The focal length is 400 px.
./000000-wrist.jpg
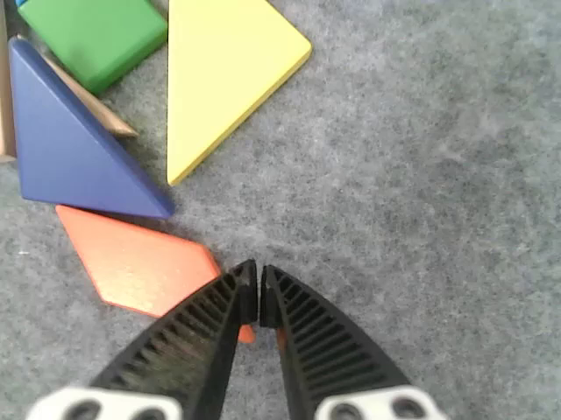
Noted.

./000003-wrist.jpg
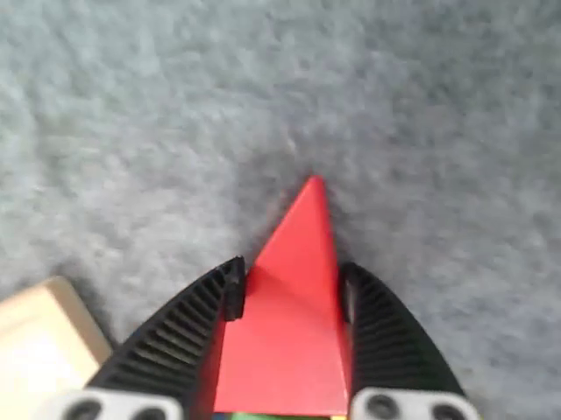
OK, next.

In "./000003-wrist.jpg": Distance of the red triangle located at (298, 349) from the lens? Around 122 millimeters
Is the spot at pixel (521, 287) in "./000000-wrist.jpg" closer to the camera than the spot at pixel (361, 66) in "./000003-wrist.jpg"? No
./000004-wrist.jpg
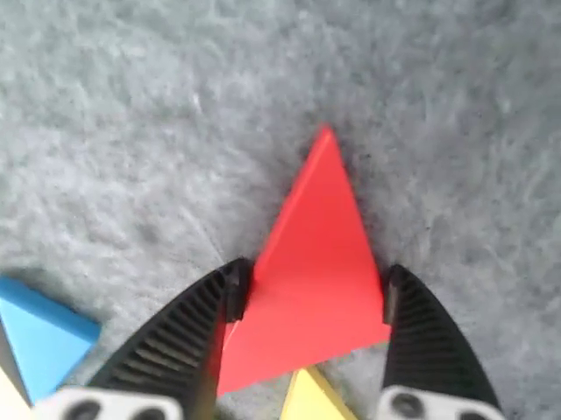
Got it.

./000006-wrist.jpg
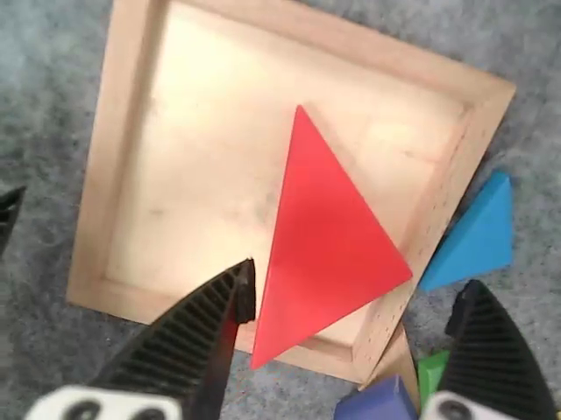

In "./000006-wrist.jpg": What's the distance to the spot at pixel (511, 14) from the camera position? Around 125 millimeters
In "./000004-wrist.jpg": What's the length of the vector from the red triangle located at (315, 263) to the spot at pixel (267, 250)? Around 14 millimeters
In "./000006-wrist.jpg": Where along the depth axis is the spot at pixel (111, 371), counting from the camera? Around 80 millimeters
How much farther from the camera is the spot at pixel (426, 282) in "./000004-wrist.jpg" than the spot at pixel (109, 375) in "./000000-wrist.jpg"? 39 millimeters
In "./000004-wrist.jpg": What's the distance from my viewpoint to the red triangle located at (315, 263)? Around 113 millimeters
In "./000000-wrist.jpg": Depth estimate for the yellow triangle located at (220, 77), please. Around 141 millimeters
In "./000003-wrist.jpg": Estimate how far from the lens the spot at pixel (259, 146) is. Around 110 millimeters
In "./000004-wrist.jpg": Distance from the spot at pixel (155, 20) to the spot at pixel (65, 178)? Around 49 millimeters
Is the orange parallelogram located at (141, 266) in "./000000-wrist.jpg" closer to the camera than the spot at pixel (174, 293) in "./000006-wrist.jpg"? Yes
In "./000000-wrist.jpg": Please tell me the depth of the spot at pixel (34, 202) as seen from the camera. Around 140 millimeters
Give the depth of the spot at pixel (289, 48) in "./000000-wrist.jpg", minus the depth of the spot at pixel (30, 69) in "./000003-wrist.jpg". 30 millimeters
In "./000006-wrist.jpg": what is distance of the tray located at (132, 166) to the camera Around 147 millimeters
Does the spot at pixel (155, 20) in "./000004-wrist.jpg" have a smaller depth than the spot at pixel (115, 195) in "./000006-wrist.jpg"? Yes
